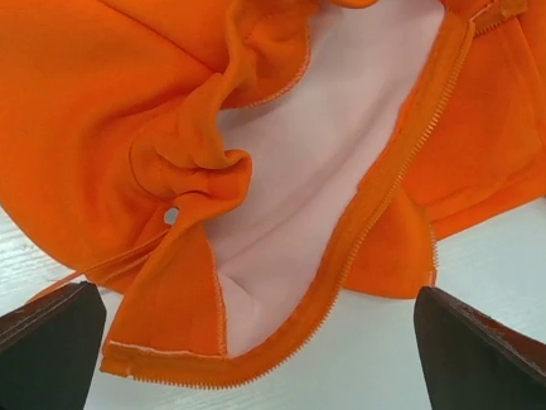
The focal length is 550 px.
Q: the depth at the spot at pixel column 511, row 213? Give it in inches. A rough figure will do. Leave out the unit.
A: 16
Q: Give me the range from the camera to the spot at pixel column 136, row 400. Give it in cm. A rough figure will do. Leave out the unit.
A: 32
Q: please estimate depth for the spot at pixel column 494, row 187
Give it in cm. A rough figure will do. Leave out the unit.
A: 37
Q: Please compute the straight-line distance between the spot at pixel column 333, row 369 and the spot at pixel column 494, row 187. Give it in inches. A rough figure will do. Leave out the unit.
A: 6
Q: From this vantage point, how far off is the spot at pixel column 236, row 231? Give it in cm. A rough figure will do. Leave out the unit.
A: 33
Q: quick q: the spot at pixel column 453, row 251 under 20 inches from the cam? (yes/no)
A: Yes.
